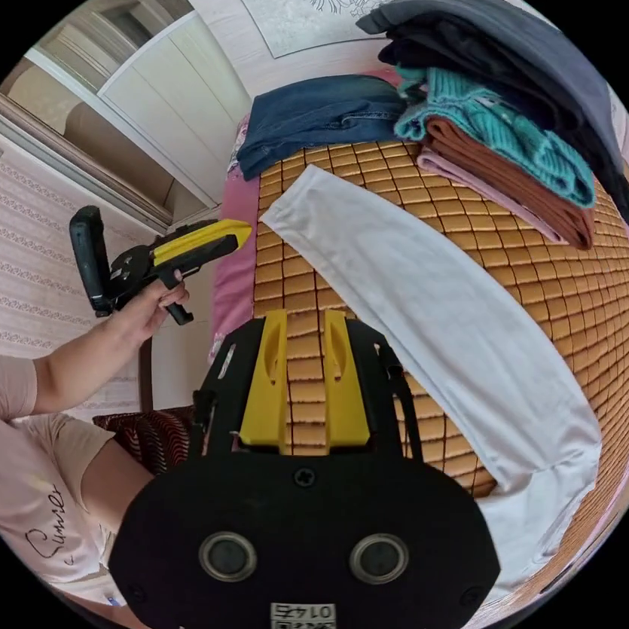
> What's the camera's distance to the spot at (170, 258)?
16.5 cm.
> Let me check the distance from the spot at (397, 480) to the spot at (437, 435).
14.3 cm.
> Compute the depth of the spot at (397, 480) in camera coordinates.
4.2 cm.
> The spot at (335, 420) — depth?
6.4 cm.
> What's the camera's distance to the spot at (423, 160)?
19.9 cm.
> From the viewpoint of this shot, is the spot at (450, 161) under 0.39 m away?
Yep.
